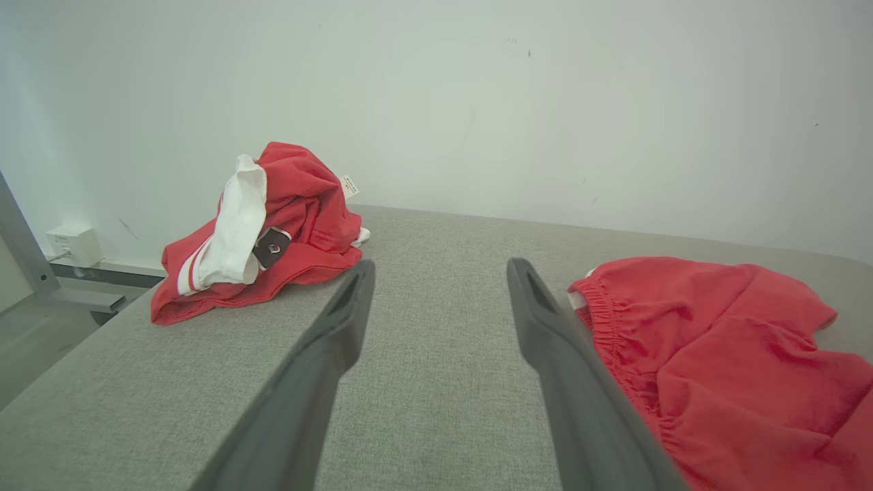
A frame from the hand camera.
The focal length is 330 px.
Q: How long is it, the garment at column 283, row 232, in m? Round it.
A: 0.17 m.
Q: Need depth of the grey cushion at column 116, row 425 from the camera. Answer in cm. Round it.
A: 20 cm.
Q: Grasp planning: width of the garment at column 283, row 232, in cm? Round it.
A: 11 cm.
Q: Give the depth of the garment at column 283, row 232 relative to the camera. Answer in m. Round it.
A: 0.29 m.
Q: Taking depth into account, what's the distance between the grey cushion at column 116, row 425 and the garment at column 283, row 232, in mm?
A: 175 mm.
